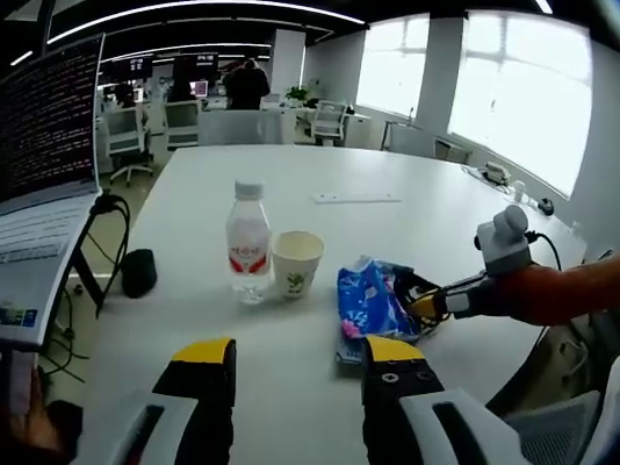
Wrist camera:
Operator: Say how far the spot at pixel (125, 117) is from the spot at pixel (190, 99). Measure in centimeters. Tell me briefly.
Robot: Between the spot at pixel (125, 117) and the spot at pixel (190, 99), the distance is 82.5 cm.
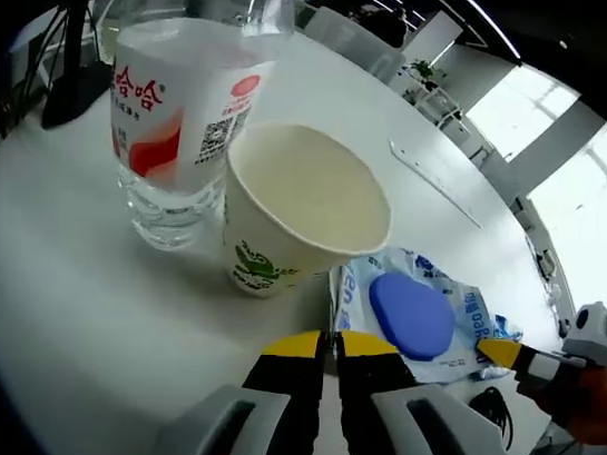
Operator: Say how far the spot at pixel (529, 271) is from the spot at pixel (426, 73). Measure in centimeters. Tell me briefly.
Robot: Between the spot at pixel (529, 271) and the spot at pixel (426, 73), the distance is 327.0 cm.
